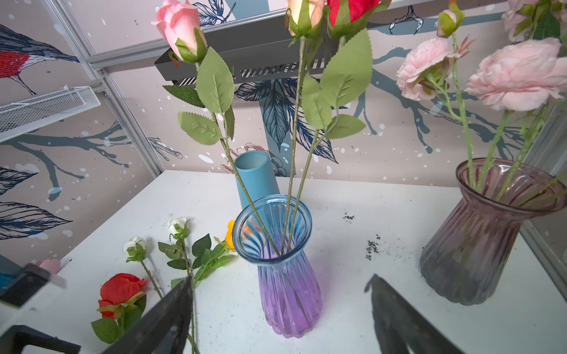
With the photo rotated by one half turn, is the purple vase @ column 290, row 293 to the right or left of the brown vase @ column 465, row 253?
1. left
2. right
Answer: 2
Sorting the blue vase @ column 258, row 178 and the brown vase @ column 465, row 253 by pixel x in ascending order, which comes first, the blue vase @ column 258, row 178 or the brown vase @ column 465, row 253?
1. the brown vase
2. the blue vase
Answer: 2
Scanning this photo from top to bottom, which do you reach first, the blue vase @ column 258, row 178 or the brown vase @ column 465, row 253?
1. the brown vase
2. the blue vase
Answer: 2
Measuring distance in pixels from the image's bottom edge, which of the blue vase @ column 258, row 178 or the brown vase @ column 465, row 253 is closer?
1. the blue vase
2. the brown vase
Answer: 2
